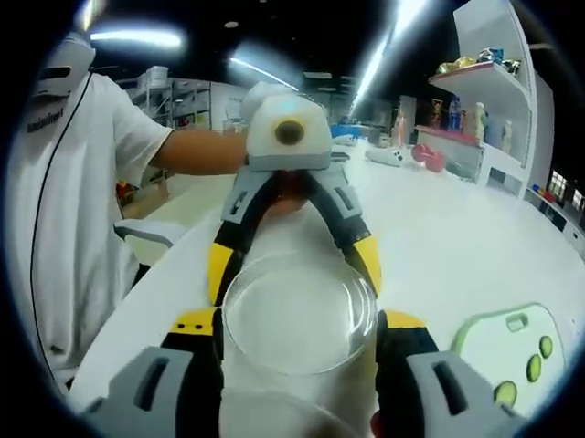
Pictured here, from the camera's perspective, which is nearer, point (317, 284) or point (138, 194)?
point (317, 284)

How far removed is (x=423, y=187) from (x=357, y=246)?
347 millimetres

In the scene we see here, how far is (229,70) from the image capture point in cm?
388.0

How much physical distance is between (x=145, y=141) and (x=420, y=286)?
1.385 ft

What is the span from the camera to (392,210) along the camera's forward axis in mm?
270

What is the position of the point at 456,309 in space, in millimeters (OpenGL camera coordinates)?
(132, -77, -112)

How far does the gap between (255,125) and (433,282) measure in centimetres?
21.3

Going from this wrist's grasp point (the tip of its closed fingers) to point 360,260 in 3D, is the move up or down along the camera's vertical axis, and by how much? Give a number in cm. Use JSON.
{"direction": "up", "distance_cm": 2.4}

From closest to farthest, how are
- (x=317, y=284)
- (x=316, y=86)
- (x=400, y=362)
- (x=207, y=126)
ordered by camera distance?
(x=400, y=362) < (x=317, y=284) < (x=207, y=126) < (x=316, y=86)

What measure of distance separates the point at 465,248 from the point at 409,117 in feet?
21.56

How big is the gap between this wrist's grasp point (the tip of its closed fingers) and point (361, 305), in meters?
0.03

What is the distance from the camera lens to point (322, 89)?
17.169ft

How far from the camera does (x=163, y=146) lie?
247mm

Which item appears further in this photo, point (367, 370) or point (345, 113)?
point (345, 113)

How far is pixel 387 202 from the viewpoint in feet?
0.97

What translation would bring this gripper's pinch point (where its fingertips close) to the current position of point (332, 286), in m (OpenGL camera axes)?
(0.013, 0.001, -0.021)

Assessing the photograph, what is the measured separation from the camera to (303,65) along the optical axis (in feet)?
14.44

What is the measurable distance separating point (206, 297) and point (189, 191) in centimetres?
292.7

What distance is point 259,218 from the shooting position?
176 millimetres

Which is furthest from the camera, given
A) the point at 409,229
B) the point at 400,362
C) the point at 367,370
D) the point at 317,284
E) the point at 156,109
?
the point at 156,109

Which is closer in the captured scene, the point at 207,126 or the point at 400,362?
the point at 400,362

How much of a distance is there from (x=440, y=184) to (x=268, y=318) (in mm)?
514

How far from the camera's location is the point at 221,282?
0.417 ft

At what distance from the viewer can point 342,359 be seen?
3.70 inches

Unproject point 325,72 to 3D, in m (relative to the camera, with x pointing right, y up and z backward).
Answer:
(0.728, 4.644, -4.740)

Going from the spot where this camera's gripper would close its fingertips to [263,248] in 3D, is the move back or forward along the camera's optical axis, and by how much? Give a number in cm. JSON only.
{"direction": "forward", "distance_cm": 6.4}

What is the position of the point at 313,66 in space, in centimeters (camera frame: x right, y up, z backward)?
(30.8, 459.4, -440.1)
